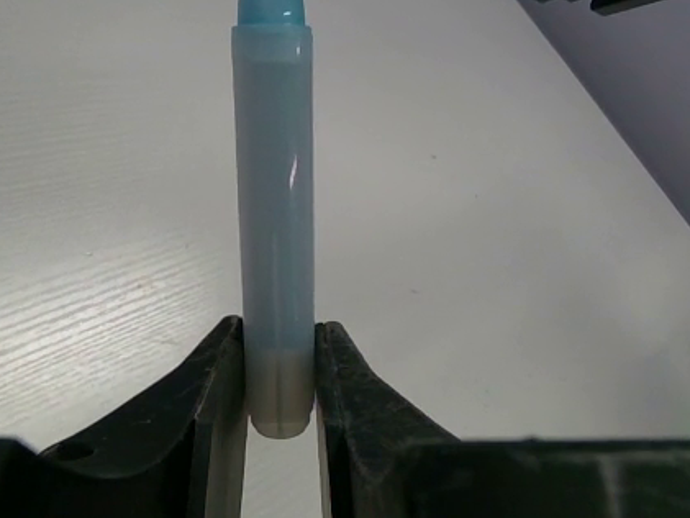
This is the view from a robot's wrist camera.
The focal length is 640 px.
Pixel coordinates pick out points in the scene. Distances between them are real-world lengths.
distance point (x=517, y=348) to point (x=289, y=351)	33.5 cm
3D dist point (x=49, y=381) to point (x=294, y=182)	19.9 cm
point (x=540, y=397) to point (x=2, y=249) straight line	32.7 cm
viewer distance to point (x=540, y=397)	42.0 cm
nearer the camera, point (x=49, y=381) or point (x=294, y=182)	point (x=294, y=182)
point (x=186, y=320) observed depth	31.1 cm
point (x=2, y=249) distance to camera	28.0 cm
point (x=517, y=348) depth (from camera)	43.1 cm
